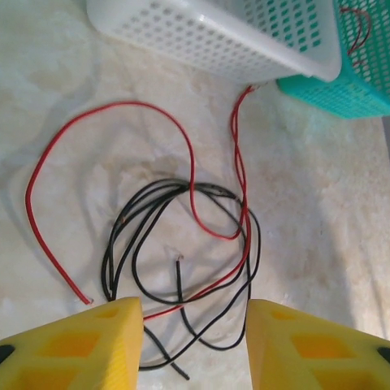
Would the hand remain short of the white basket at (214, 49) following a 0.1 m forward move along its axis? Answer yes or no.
yes

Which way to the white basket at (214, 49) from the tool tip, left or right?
Easy: right.

